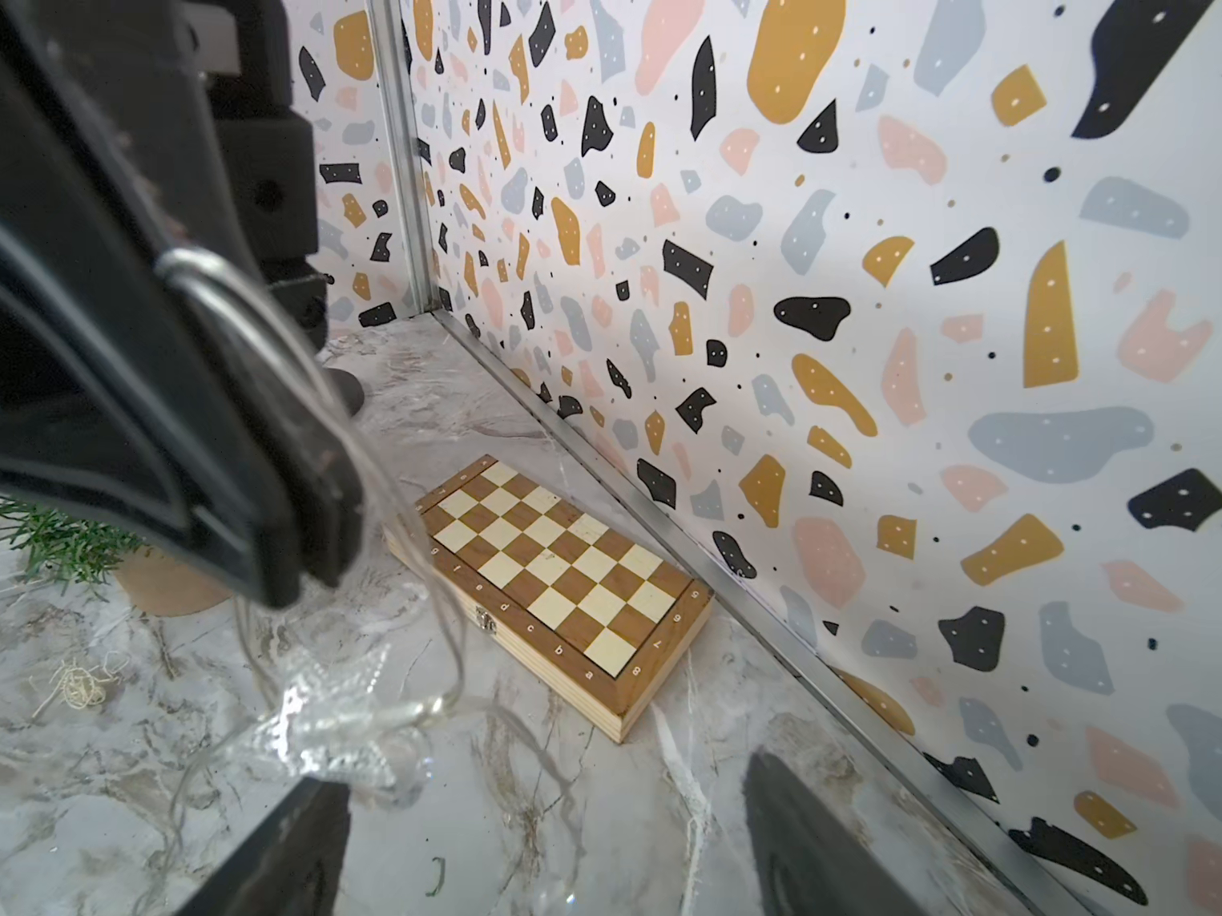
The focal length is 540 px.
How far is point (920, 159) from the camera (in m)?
0.262
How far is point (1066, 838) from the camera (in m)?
0.300
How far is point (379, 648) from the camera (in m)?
0.395
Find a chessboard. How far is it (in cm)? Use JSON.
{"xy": [578, 599], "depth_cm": 39.0}
